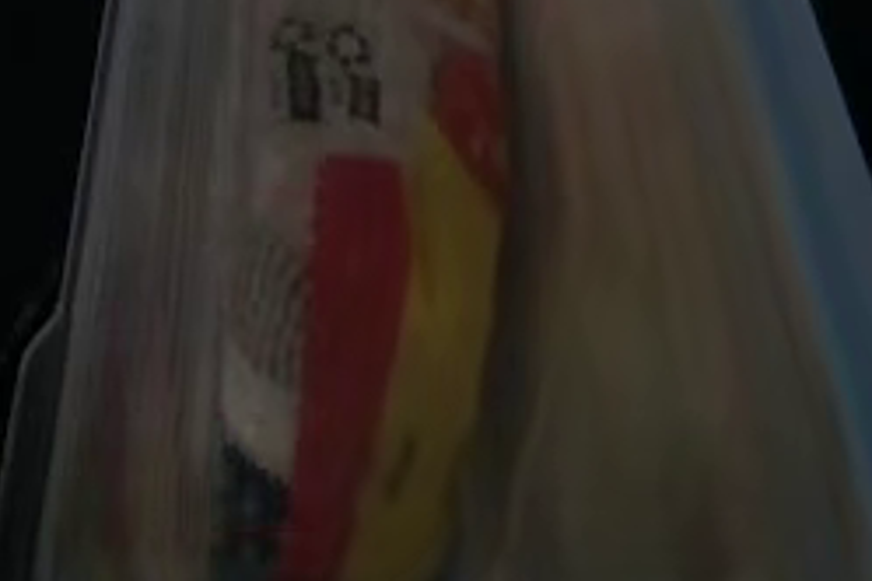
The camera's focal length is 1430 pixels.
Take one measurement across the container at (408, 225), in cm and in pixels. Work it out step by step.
Real span ≈ 5.6 cm
Opposite edges: (34, 350), (832, 85)
Span in the image = √((832 - 34)² + (350 - 85)²) = 841 px
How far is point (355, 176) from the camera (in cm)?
11.1
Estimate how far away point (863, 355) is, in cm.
8.1
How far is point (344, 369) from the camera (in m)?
0.099
